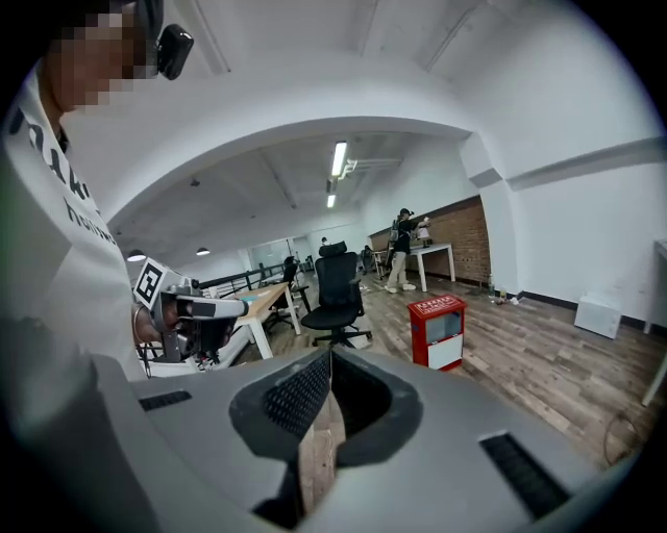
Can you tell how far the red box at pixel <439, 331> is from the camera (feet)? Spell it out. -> Three feet.
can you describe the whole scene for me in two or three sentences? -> it's a big white-walled room with a wood-look floor and an arched opening, seen through a fisheye lens with a grey and black gripper in front. someone in a white top with printed letters stands close on the left, and another person in dark clothes and light pants is further back by a white table. there are also office chairs, a wooden-topped table, a red and white cabinet-like thing and a white box on the floor by the right wall.
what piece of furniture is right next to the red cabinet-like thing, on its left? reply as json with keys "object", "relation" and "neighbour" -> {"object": "black office chair", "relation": "next to", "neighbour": "red cabinet-like thing"}
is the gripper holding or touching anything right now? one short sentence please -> it doesn't look like it's holding anything, just floor showing between the jaws.
